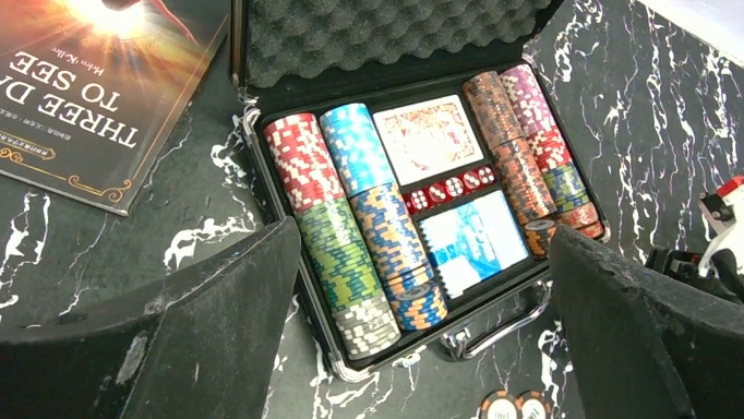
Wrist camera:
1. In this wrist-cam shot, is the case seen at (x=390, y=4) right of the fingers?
no
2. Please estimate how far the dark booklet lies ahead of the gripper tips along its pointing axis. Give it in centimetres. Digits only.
22.7
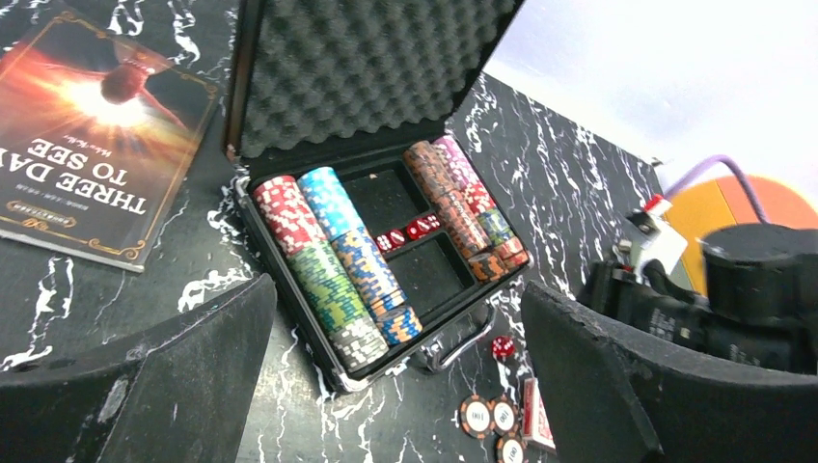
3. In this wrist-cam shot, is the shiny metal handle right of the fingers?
yes
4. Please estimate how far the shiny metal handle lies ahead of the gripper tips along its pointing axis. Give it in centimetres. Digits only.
8.5
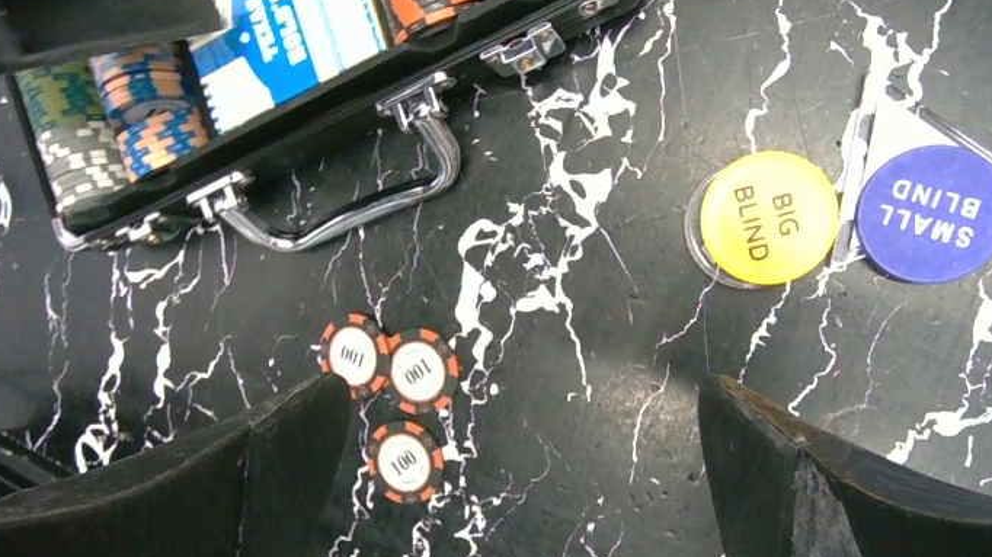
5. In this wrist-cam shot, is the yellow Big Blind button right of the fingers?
yes
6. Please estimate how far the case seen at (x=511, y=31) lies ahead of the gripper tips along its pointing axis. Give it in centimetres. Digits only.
14.2
